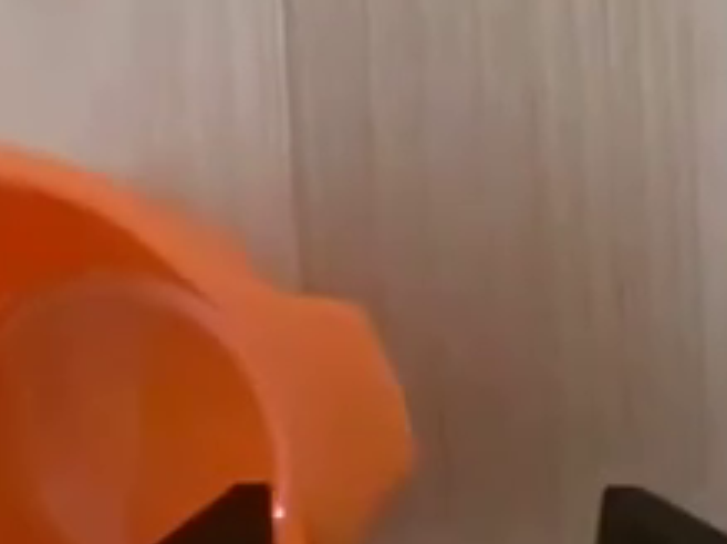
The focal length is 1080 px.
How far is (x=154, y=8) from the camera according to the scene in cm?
13.2

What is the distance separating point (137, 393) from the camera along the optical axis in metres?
0.13

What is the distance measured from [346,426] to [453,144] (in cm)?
4.0

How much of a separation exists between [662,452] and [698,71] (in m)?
0.04

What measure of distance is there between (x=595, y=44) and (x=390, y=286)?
3.6cm

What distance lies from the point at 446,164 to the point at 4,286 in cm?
5.4

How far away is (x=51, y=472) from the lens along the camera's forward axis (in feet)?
0.44

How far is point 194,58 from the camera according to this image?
0.431 ft

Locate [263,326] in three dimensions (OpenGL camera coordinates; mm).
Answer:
(-9, -5, -95)

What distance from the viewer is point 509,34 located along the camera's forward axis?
123mm

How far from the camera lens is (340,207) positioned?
12.8cm

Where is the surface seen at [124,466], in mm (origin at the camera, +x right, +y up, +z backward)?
(-29, -24, -132)

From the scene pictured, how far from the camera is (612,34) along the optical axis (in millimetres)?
121

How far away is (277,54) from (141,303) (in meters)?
0.03

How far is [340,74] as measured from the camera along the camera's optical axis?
0.13 metres

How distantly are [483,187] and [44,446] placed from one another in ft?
0.20

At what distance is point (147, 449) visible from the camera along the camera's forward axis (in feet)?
0.43

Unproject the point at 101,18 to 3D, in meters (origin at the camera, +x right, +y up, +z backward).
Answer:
(-0.032, 0.031, -0.133)
